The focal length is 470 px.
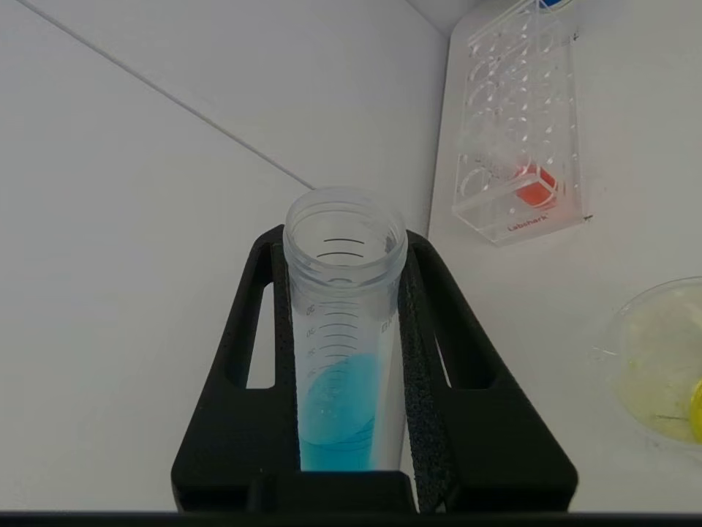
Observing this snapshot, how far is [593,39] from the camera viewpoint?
0.51 metres

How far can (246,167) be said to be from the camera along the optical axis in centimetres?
42.7

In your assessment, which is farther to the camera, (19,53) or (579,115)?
(579,115)

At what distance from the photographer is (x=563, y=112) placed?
0.47m

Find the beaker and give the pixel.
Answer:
(699,365)

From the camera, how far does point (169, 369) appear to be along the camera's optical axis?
1.096 feet

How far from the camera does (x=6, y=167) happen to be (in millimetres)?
296

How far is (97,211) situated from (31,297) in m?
0.08

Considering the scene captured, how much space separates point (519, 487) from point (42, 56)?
1.335 feet

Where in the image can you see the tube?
(344, 352)

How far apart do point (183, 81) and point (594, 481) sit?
0.44m

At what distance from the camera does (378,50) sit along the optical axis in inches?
23.34

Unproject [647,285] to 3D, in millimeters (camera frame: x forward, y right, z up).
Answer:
(369, 216, -16)

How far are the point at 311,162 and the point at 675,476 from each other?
374mm

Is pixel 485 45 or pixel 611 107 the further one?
pixel 485 45

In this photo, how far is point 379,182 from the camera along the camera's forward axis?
1.786 feet

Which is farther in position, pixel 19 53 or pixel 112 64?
pixel 112 64

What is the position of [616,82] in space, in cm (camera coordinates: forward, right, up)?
(46.3, 24.5, 16.8)

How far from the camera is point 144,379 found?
0.32 metres
